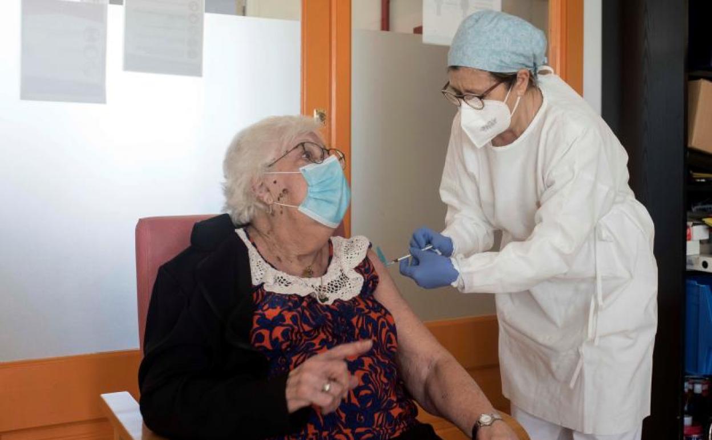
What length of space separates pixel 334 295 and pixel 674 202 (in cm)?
146

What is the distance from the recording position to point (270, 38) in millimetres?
2404

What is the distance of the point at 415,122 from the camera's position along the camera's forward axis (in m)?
2.67

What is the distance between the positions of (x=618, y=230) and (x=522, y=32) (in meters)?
0.53

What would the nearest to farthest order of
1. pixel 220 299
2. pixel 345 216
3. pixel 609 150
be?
1. pixel 220 299
2. pixel 609 150
3. pixel 345 216

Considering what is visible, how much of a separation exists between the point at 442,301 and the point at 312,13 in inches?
42.0

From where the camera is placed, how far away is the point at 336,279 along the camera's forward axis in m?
1.76

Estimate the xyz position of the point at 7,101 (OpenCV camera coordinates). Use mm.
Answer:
(-912, -309, 2062)

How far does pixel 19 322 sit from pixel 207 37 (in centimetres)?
95

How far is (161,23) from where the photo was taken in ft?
7.34

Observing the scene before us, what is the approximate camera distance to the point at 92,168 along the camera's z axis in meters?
2.17

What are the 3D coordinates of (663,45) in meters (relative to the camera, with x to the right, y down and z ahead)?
(1.03, -0.58, 2.65)

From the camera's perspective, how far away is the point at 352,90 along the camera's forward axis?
2555 millimetres

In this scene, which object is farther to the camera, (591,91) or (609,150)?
(591,91)

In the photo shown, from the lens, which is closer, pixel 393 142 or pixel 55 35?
pixel 55 35

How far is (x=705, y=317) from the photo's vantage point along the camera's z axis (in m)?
2.66

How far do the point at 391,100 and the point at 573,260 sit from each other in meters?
0.99

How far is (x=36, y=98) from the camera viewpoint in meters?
2.09

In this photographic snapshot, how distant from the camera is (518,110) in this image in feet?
6.28

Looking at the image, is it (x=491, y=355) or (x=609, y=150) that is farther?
(x=491, y=355)

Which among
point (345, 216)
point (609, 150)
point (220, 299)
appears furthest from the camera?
point (345, 216)

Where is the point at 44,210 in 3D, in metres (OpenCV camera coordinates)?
(-0.84, -0.03, 2.12)

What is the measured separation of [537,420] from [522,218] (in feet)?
1.75
